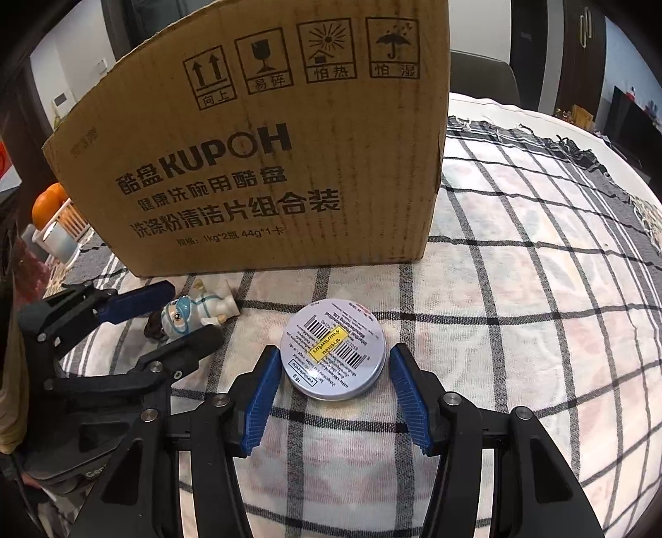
I'd like to know the distance between the checked tablecloth at x=517, y=290 and the round silver tin at x=333, y=348. Answer in a sentence.
Taking depth into account, the checked tablecloth at x=517, y=290 and the round silver tin at x=333, y=348 are 12.3 centimeters apart.
Next, the distance between the surface at x=484, y=214 and the box at x=265, y=157. Answer in a sentence.
The estimated distance from the box at x=265, y=157 to the surface at x=484, y=214 is 16.8 centimeters.
Need the closer of the surface at x=484, y=214 and the round silver tin at x=333, y=348 to the camera. Answer in a sentence.
Looking at the surface at x=484, y=214 and the round silver tin at x=333, y=348, the camera sits closer to the round silver tin at x=333, y=348.
What depth does the camera see the box at x=265, y=157 at? Answer in a sentence.
The box at x=265, y=157 lies at roughly 9.3 centimeters from the camera.
